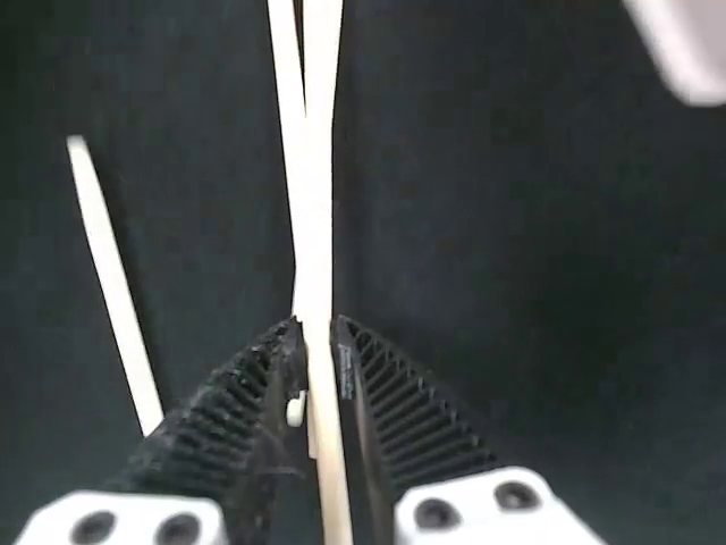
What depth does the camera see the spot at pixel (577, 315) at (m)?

approximately 0.162 m

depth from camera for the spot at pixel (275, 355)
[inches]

approximately 4.6 in

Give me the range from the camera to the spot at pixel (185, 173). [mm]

approximately 136 mm

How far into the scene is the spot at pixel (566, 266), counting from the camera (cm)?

approximately 15.8 cm

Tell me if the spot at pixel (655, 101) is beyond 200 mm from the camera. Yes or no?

no

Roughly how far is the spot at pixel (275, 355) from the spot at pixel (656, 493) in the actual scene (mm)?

approximately 154 mm

